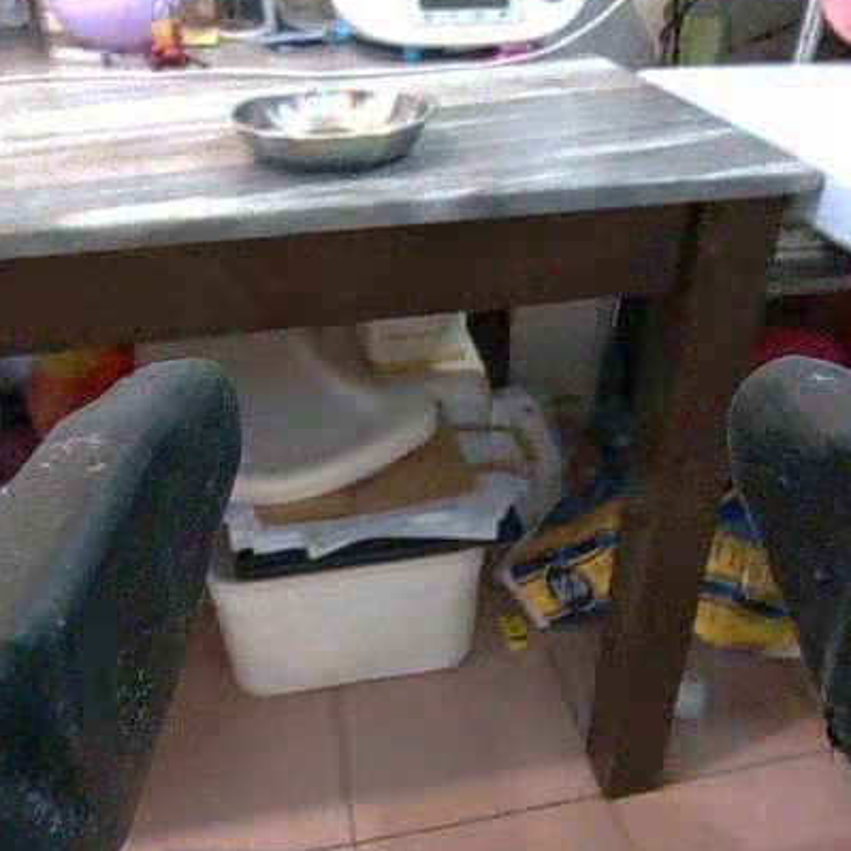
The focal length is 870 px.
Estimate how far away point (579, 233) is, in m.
0.537
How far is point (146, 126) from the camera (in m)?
0.614
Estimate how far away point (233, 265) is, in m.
0.498
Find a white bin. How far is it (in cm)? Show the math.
Position in the image: (327, 628)
Edges: (218, 614), (472, 626)
Size in pixels = √((472 - 218)² + (626 - 614)²) = 254 px
Actual size ≈ 29.0 cm
Distance = focal length · actual size / size in pixels = 870 · 29.0 / 254 = 99.3 cm
